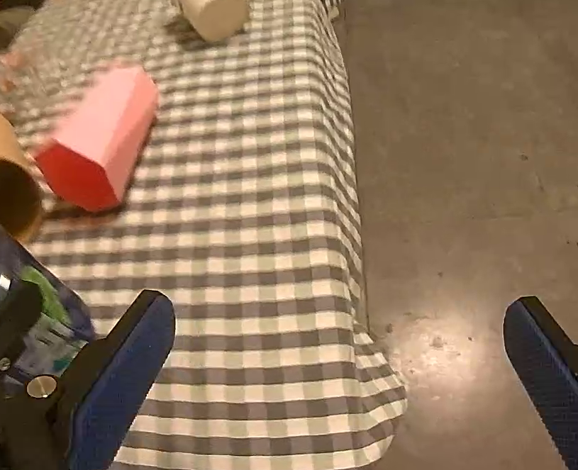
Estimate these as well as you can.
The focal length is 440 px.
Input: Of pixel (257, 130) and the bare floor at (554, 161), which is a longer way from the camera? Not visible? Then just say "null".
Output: the bare floor at (554, 161)
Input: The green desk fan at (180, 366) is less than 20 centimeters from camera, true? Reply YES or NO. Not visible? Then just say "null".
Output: null
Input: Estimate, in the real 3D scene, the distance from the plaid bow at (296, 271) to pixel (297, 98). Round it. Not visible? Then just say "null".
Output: null
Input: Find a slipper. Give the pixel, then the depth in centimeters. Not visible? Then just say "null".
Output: null
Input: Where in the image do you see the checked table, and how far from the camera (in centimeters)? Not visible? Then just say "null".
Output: (257, 196), 28 centimeters
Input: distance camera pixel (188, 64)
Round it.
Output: about 36 centimeters
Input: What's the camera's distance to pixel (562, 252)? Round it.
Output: about 74 centimeters
